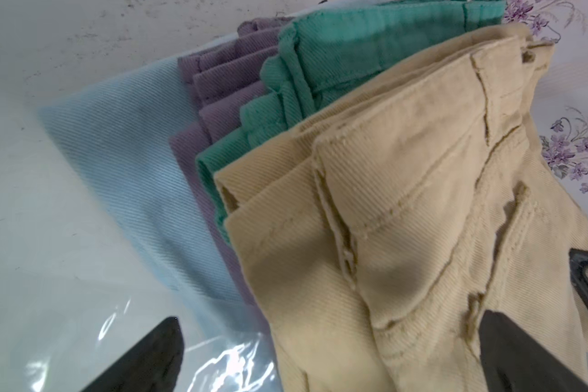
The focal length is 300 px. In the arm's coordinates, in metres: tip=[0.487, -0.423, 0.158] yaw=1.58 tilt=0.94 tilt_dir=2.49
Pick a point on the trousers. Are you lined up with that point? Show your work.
Trousers: pixel (401, 195)
Going straight down, the gripper lands at: (301, 315)
Gap right in the picture ≈ 0.017 m
Gap up in the picture ≈ 0.039 m
Picture right, in the arm's axes = (cos(yaw), sin(yaw)) = (cos(1.58), sin(1.58)) = (-0.009, 1.000)
Picture up, in the arm's axes = (-sin(yaw), cos(yaw)) = (-1.000, -0.009)
Move = gap right * picture right + gap up * picture up = 0.017 * (-0.009, 1.000) + 0.039 * (-1.000, -0.009) = (-0.039, 0.017) m
Goal = tip + move = (0.487, -0.423) + (-0.039, 0.017) = (0.448, -0.406) m
Distance to move = sqrt((-0.039)^2 + 0.017^2) = 0.043 m
Lined up (within 0.02 m)? 0.043 >= 0.02, so no
